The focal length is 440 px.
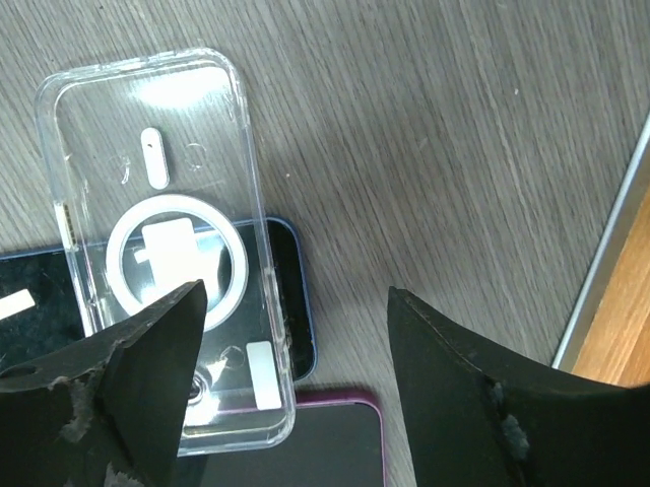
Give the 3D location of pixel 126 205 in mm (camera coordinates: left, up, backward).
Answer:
(80, 15, -172)

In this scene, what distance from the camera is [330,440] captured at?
196 millimetres

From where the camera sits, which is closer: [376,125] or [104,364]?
[104,364]

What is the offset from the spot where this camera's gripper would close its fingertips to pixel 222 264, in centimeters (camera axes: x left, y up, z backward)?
(3.0, 0.9, -2.3)

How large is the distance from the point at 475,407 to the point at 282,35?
0.136 m

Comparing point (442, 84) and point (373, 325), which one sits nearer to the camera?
point (442, 84)

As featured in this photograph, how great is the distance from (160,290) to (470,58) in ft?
0.484

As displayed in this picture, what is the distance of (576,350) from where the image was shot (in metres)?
0.182

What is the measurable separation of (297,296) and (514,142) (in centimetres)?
10.2

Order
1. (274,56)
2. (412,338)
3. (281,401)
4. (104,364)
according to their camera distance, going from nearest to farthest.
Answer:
1. (104,364)
2. (412,338)
3. (274,56)
4. (281,401)

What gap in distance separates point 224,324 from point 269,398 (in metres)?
0.037

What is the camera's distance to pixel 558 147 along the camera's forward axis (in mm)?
169

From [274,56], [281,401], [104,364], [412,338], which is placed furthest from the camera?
[281,401]

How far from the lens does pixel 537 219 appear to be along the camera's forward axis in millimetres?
176

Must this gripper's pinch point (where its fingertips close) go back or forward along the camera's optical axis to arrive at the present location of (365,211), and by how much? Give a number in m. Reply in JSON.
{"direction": "forward", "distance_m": 0.025}

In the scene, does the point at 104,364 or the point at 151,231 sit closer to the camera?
the point at 104,364

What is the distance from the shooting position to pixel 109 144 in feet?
0.539

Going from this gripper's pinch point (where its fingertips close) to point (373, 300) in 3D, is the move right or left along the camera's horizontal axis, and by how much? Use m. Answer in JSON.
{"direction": "right", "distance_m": 0.030}

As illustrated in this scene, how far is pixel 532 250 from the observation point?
0.180 metres

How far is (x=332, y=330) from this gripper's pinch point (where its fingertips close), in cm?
4.7

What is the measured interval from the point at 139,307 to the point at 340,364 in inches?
3.51

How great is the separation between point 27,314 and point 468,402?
0.180 meters

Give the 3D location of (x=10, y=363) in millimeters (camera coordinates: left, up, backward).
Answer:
(138, -53, -183)

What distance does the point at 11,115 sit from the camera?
0.526 ft

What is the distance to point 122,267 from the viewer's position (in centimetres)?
17.5

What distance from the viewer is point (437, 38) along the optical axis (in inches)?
6.19

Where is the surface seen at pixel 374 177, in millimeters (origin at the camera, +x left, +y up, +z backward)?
(-19, 26, -170)
